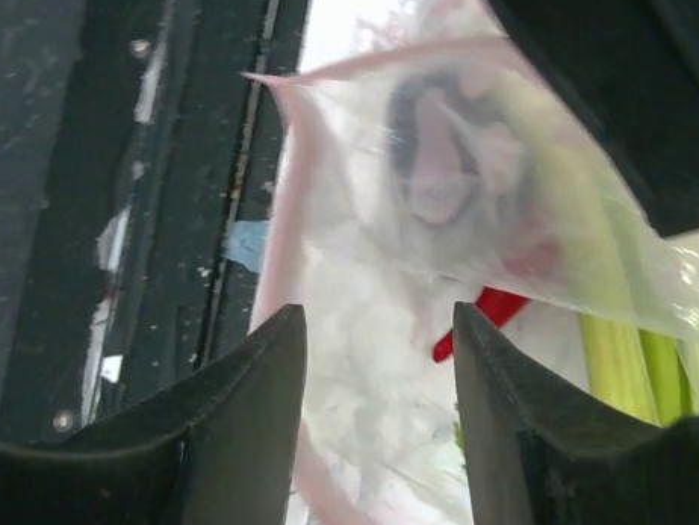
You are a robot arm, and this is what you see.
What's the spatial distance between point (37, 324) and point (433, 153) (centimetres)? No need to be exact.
27 centimetres
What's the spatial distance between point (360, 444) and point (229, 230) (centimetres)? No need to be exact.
15 centimetres
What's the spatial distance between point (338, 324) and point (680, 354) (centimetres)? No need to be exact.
19 centimetres
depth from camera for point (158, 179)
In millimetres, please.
387 millimetres
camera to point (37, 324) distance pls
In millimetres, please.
393 millimetres
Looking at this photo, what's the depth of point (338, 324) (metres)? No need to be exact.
0.35 metres
